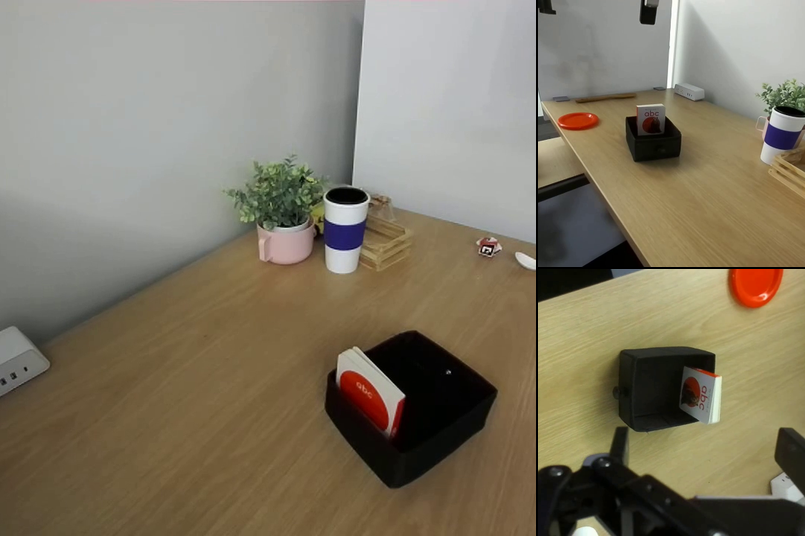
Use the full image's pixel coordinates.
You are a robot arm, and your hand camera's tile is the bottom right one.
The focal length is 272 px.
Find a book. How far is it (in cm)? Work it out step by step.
Location: (700, 395)
Edge pixels: (698, 420), (703, 370)
Size in pixels = √((703 − 698)² + (420 − 370)²) = 50 px
True size ≈ 9.9 cm
Distance = focal length × true size / size in pixels = 272 × 9.9 / 50 = 53.9 cm
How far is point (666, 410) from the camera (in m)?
0.58
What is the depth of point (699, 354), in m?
0.48
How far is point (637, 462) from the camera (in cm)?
59.5
